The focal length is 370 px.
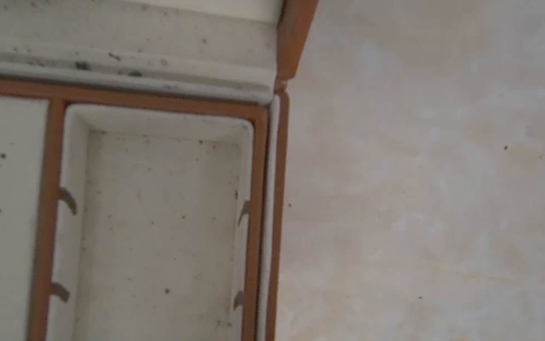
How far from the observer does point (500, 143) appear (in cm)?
20.0

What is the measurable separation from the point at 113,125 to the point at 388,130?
126 millimetres

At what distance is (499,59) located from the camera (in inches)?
8.22

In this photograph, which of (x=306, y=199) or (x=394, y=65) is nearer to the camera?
(x=306, y=199)

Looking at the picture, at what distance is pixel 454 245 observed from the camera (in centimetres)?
18.4

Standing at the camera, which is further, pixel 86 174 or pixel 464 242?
pixel 464 242

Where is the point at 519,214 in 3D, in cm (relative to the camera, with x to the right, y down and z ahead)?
(11.5, 2.2, 19.4)

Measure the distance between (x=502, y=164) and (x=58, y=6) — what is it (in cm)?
19.8

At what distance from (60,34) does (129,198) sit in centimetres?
5.3

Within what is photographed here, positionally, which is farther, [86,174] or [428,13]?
[428,13]

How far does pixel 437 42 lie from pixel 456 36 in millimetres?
10

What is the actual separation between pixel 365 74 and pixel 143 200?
120 millimetres

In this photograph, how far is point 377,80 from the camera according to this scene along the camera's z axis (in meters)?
0.193

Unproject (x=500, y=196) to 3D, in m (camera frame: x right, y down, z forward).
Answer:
(0.106, 0.013, 0.194)

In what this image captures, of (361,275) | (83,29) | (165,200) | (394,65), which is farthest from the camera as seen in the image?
(394,65)

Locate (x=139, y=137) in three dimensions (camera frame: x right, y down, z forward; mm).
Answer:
(-49, -11, 133)

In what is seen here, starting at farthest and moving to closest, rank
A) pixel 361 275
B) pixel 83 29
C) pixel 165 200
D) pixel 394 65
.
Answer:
pixel 394 65 > pixel 361 275 > pixel 165 200 > pixel 83 29

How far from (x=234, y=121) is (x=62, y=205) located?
59 mm

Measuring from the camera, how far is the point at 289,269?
0.166 metres

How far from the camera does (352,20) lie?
0.196 m

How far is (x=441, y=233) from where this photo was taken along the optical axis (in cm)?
18.4

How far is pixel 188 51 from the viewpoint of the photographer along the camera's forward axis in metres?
0.116

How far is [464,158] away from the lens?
0.637 feet
